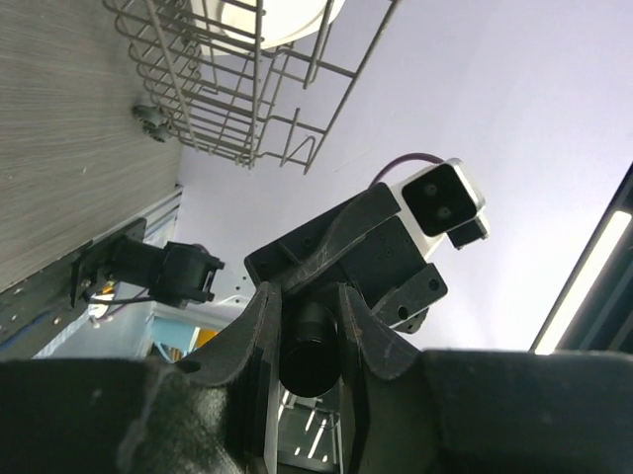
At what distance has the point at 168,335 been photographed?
2.996 ft

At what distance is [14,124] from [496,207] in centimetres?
83.1

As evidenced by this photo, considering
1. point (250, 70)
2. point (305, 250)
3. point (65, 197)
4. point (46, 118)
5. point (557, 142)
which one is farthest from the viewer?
point (557, 142)

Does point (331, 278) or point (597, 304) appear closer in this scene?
point (331, 278)

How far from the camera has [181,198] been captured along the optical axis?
841 millimetres

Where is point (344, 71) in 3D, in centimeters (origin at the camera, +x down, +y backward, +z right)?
(-13.4, -30.9, 2.2)

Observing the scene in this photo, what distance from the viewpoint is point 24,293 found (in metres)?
0.37

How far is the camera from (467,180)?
250 mm

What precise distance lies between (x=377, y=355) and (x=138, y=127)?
0.54 meters

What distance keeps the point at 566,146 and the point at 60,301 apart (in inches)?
36.68

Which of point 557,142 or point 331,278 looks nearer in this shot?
point 331,278

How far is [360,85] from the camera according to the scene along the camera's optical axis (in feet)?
2.51

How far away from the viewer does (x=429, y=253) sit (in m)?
0.27

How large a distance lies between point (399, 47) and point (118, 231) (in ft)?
1.97

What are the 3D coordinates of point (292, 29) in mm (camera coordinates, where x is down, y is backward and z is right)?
(-302, -554, -36)

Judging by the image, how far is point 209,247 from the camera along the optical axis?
2.886 feet

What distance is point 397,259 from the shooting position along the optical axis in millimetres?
250
